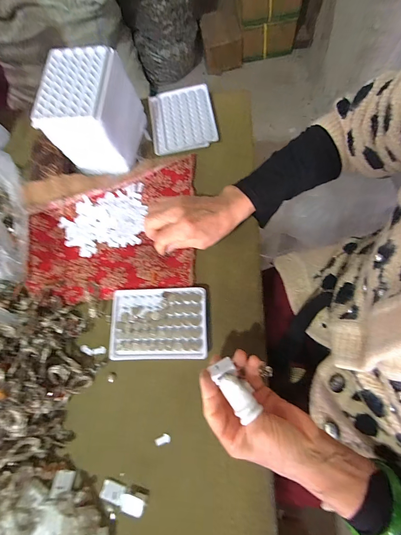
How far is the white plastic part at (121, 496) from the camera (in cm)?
31.9
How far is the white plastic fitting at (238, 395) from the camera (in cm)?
28.0
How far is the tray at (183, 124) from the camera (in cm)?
47.4
